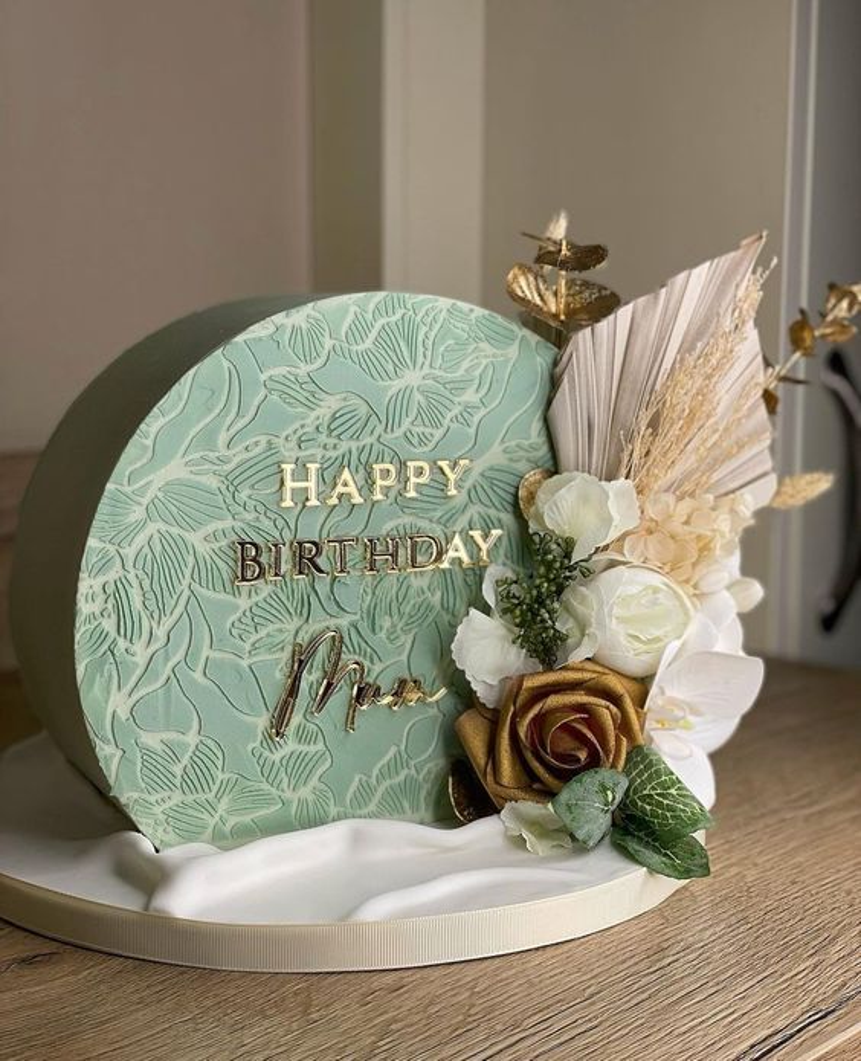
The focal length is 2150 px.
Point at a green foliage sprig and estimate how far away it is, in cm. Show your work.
Location: (638, 814)
Edge pixels: (568, 782), (707, 854)
Apparent span = sqrt((707 - 568)**2 + (854 - 782)**2) = 157 px
Physical span ~ 5.5 cm
Distance = focal length * physical span / apparent span = 2150 * 5.5 / 157 = 75.3 cm
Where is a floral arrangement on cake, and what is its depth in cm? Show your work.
Location: (629, 562)
Edge pixels: (570, 846), (689, 274)
Apparent span = sqrt((689 - 570)**2 + (846 - 274)**2) = 584 px
Physical span ~ 21.7 cm
Distance = focal length * physical span / apparent span = 2150 * 21.7 / 584 = 79.9 cm
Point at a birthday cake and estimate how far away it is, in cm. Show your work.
Location: (409, 561)
Edge pixels: (19, 628), (806, 493)
Apparent span = sqrt((806 - 19)**2 + (628 - 493)**2) = 798 px
Physical span ~ 29.0 cm
Distance = focal length * physical span / apparent span = 2150 * 29.0 / 798 = 78.1 cm
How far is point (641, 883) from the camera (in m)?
0.750
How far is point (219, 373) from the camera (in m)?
0.749
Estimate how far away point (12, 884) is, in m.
0.738
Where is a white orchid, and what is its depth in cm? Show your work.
Location: (701, 696)
Edge pixels: (683, 780), (722, 600)
Apparent span = sqrt((722 - 683)**2 + (780 - 600)**2) = 184 px
Physical span ~ 6.9 cm
Distance = focal length * physical span / apparent span = 2150 * 6.9 / 184 = 80.6 cm
